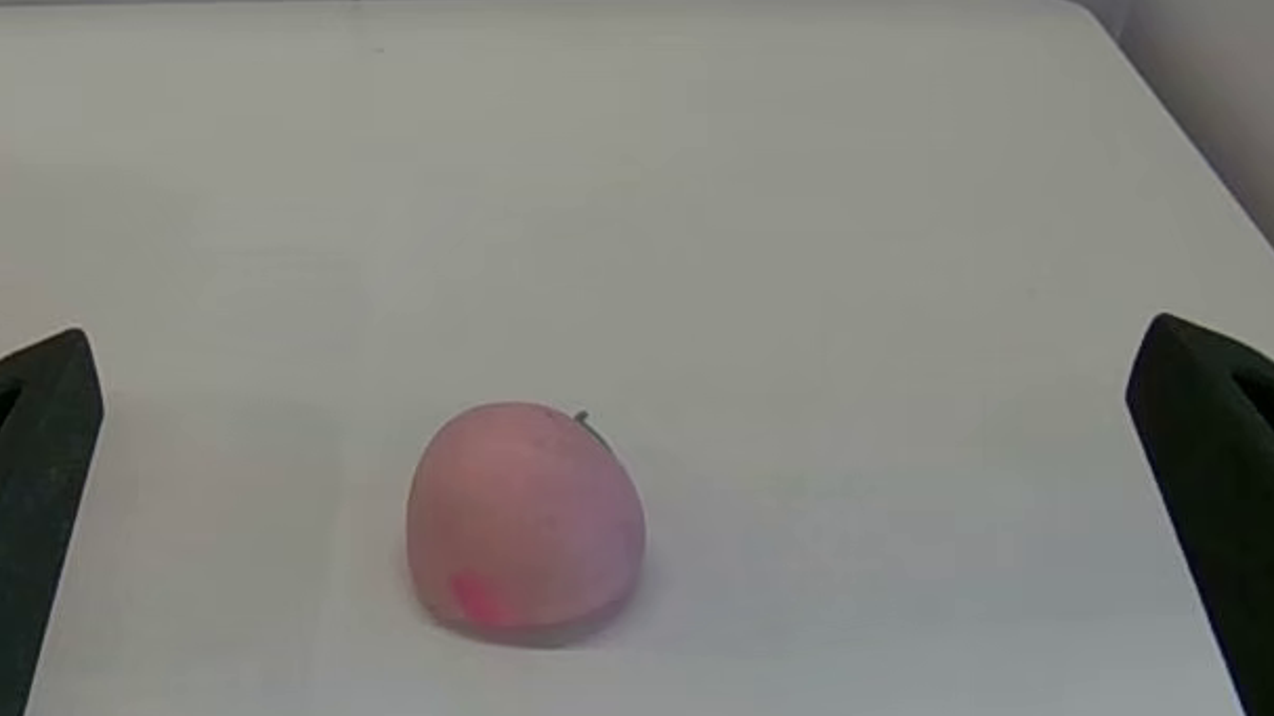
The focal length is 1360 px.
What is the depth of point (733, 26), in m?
0.66
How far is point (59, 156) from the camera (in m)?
0.58
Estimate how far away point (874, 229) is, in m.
0.51
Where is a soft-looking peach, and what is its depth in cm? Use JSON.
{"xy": [525, 521], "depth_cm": 33.5}
